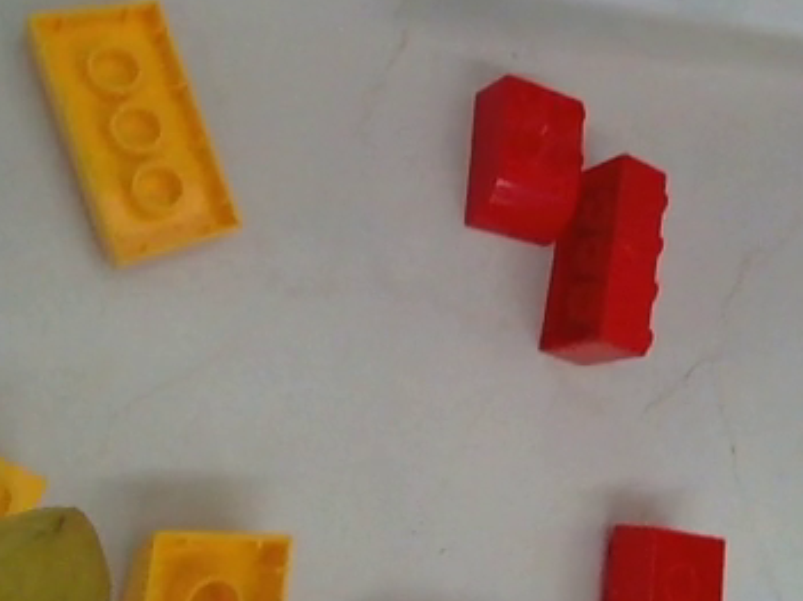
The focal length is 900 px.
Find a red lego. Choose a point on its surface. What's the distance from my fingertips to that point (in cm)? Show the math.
Where the fingertips would meet: at (551, 552), depth ≈ 9.4 cm
Red lego: at (527, 126), depth ≈ 28.5 cm
Ahead = object depth − fingertip depth = 28.5 − 9.4 = 19.1 cm
Right of the fingertips ≈ -0.4 cm
Down from the fingertips ≈ -6.4 cm
Total distance = √(ahead² + right² + down²) = √(19.1² + (-0.4)² + (-6.4)²) = 20.1 cm
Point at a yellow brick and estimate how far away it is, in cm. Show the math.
Location: (152, 179)
Opposite edges: (90, 8), (176, 247)
Size in pixels = √((176 − 90)² + (247 − 8)²) = 254 px
Physical size ≈ 6.3 cm
Depth = focal length × physical size ÷ size in pixels = 900 × 6.3 ÷ 254 = 22.3 cm
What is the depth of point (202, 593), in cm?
20.0
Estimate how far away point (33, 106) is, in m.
0.220
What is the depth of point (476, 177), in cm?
28.7
